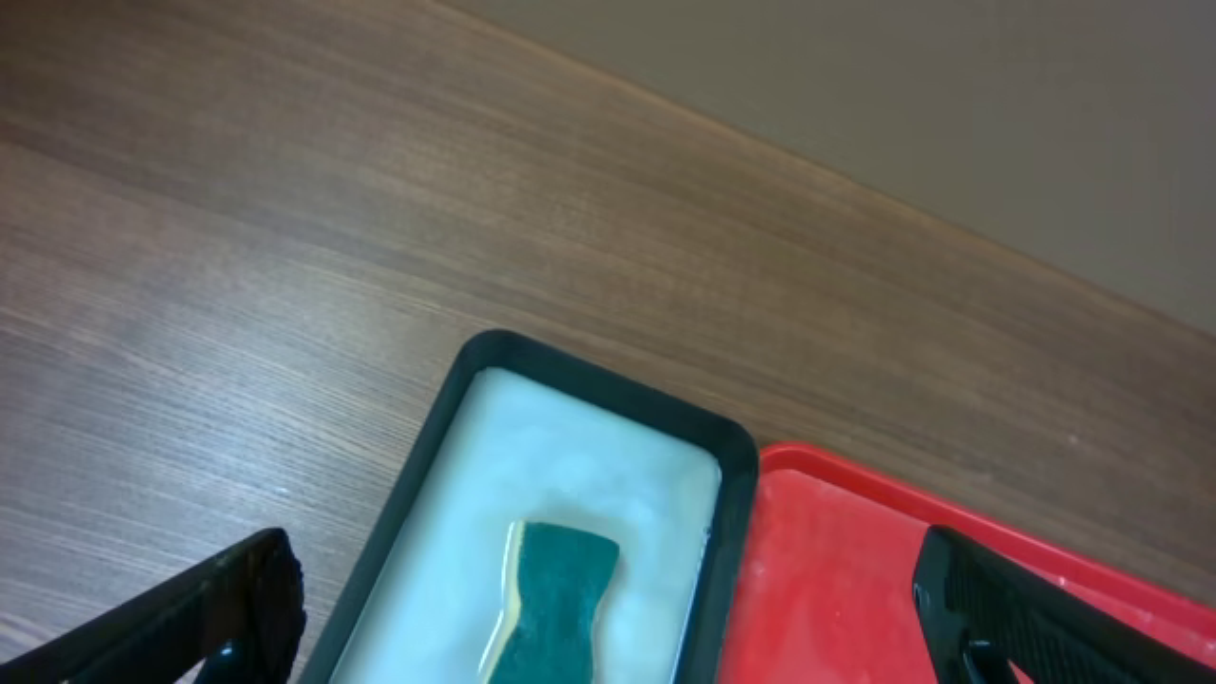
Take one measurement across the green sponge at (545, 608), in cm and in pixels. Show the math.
True size ≈ 4.7 cm
Edges: (506, 600), (594, 618)
Apparent size = √((594 − 506)² + (618 − 600)²) = 90 px
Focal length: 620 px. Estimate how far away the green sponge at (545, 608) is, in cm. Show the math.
Depth = focal length × true size / apparent size = 620 × 4.7 / 90 = 32.4 cm
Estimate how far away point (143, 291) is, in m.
0.364
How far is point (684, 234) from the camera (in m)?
0.476
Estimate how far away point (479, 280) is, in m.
0.419
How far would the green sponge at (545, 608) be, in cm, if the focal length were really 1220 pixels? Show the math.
Depth = focal length × true size / apparent size = 1220 × 4.7 / 90 = 63.7 cm
